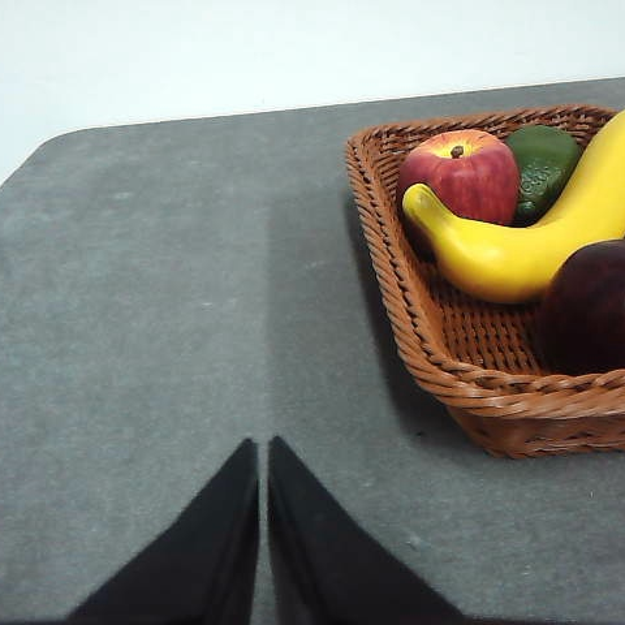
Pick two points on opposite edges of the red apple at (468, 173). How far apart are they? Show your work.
Actual size ~ 6.5 cm
Endpoints: (403, 163), (519, 181)
Size in the image = sqrt((519 - 403)**2 + (181 - 163)**2) = 117 px
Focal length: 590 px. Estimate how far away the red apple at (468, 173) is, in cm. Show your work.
Distance = focal length * actual size / size in the image = 590 * 6.5 / 117 = 32.8 cm
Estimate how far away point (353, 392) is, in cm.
29.6
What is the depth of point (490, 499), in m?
0.24
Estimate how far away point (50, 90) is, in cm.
68.2
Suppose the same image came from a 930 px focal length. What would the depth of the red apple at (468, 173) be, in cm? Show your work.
Distance = focal length * actual size / size in the image = 930 * 6.5 / 117 = 51.7 cm
